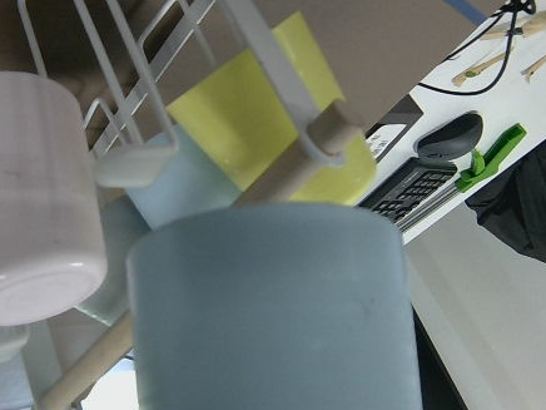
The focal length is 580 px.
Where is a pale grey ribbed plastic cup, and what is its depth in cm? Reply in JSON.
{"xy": [277, 369], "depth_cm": 10.4}
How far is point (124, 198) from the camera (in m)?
0.33
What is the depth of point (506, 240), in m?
1.52
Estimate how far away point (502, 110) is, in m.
0.91
